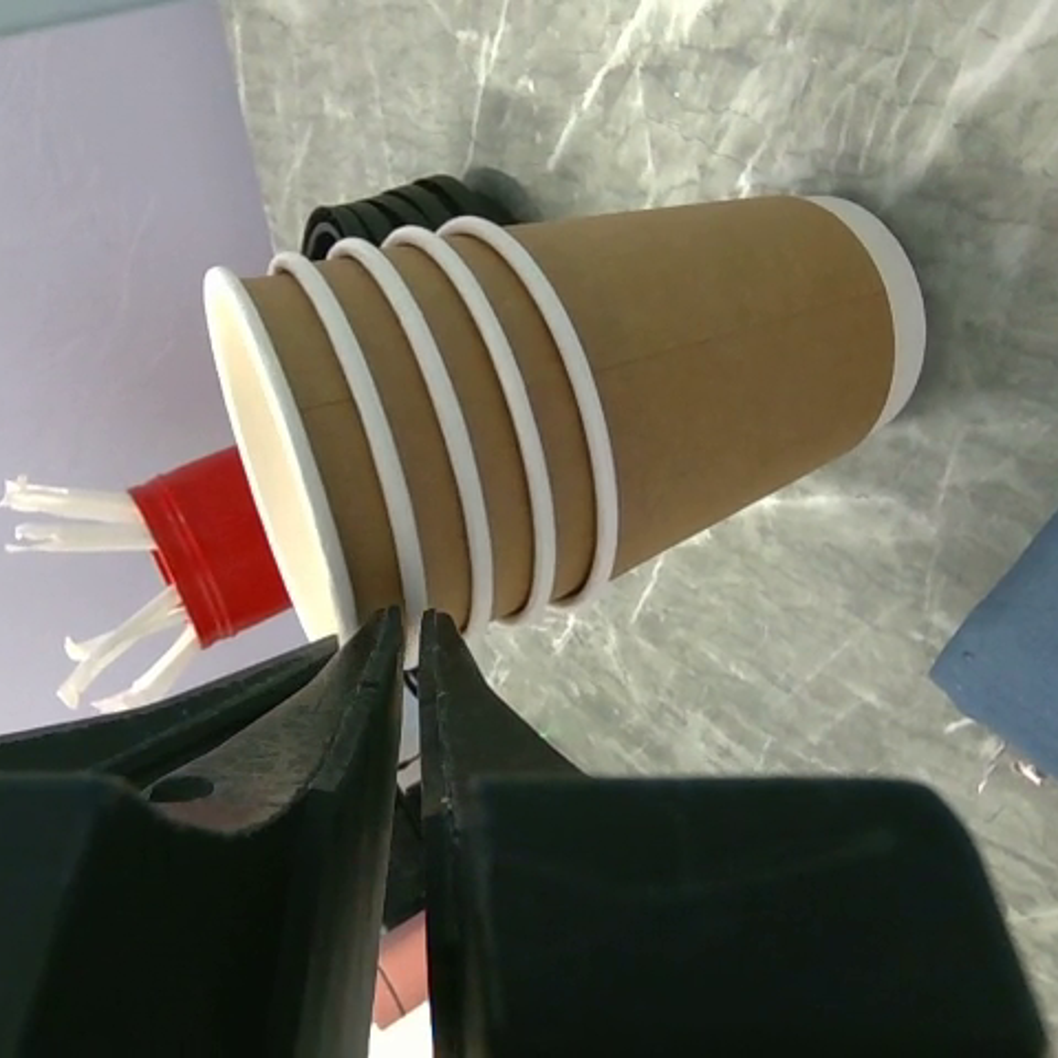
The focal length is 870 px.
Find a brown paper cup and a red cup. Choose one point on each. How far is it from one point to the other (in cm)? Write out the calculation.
Brown paper cup: pixel (748, 329), depth ≈ 16.6 cm
Red cup: pixel (195, 508), depth ≈ 48.1 cm
Offset across the image ≈ 19.7 cm
Depth offset = 48.1 - 16.6 = 31.5 cm
Distance = √(offset across the image² + depth offset²) = √(19.7² + 31.5²) = 37.2 cm
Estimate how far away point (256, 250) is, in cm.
61.5
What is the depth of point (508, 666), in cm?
52.1
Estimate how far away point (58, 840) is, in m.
0.037
